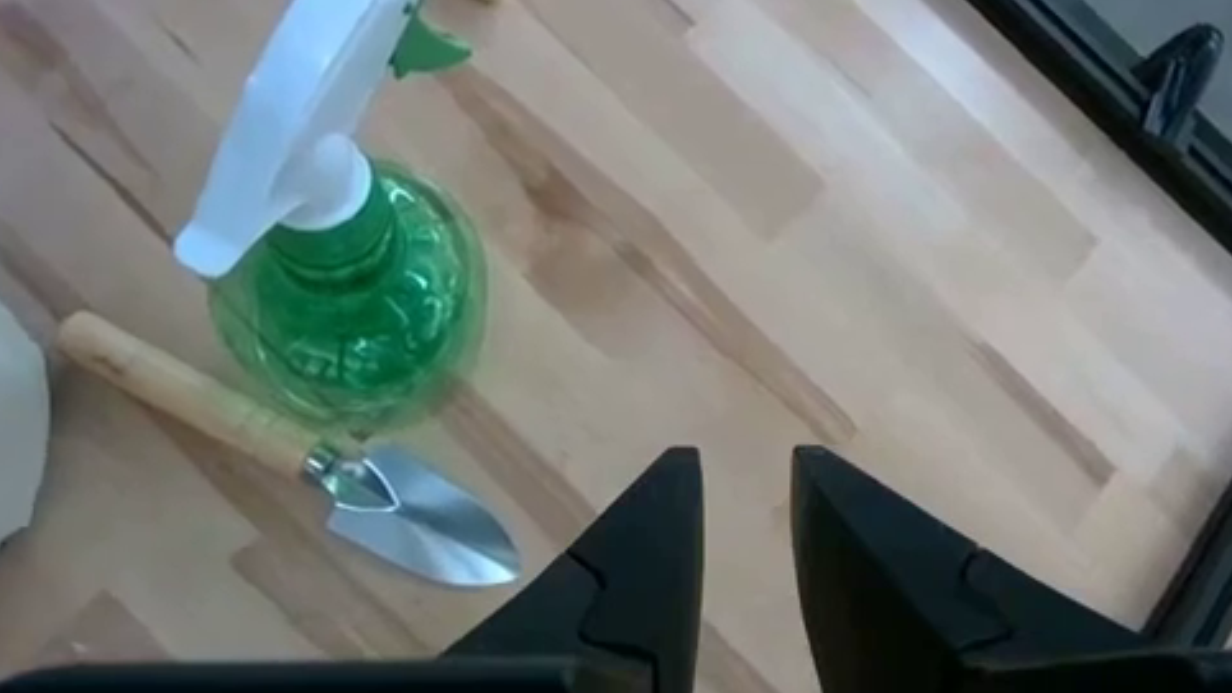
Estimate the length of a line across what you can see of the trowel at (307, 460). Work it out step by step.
True span ≈ 17.4 cm
Edges: (56, 335), (520, 567)
Apparent span = √((520 − 56)² + (567 − 335)²) = 519 px
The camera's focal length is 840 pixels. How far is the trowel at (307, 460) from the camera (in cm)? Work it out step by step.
Depth = focal length × true span / apparent span = 840 × 17.4 / 519 = 28.2 cm
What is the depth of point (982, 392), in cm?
36.6
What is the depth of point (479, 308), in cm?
30.7
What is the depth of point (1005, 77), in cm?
42.0
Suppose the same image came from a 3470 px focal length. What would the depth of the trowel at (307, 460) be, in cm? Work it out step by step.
Depth = focal length × true span / apparent span = 3470 × 17.4 / 519 = 116.3 cm
